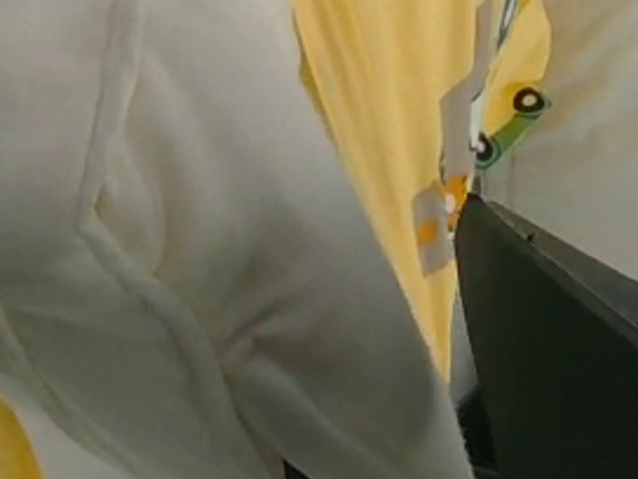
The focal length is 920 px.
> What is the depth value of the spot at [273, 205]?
roughly 5.2 inches
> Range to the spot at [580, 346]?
roughly 4.3 inches
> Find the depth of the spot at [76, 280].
roughly 4.7 inches
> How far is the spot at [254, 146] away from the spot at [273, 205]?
roughly 0.3 inches
